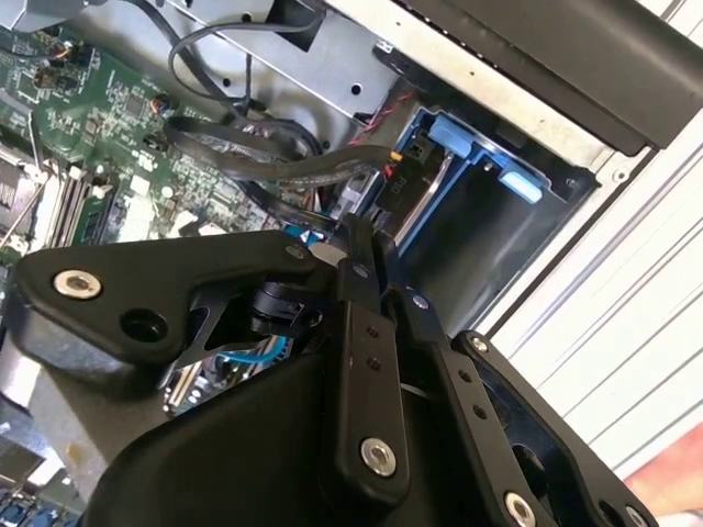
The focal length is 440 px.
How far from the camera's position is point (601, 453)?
393 millimetres

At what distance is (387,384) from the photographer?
81 mm

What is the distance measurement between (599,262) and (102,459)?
13.60 inches

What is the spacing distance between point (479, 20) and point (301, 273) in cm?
9.6

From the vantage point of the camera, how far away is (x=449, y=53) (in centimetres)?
13.9

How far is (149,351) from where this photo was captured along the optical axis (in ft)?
0.221

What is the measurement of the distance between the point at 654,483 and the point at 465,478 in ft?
1.972

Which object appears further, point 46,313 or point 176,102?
point 176,102

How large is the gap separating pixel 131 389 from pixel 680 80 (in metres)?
0.171

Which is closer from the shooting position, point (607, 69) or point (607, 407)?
point (607, 69)

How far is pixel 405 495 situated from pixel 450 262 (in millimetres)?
207

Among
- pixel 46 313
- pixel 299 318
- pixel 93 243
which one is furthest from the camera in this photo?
pixel 93 243

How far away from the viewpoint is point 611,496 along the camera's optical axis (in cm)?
8.1

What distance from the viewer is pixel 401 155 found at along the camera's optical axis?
0.166m

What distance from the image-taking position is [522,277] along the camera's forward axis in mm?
168

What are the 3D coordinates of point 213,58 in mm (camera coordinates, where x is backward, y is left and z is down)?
(-301, 95, -141)

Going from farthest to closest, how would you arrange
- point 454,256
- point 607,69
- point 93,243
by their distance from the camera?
point 93,243, point 454,256, point 607,69

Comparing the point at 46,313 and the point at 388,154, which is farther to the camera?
the point at 388,154

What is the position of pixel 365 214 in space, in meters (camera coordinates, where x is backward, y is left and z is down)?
(-0.184, -0.006, -0.020)

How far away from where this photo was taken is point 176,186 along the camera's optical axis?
0.329 meters

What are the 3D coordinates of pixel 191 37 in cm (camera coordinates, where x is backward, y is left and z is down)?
(-21.6, 7.9, -11.2)

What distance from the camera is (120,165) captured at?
328 mm

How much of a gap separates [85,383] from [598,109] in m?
0.157
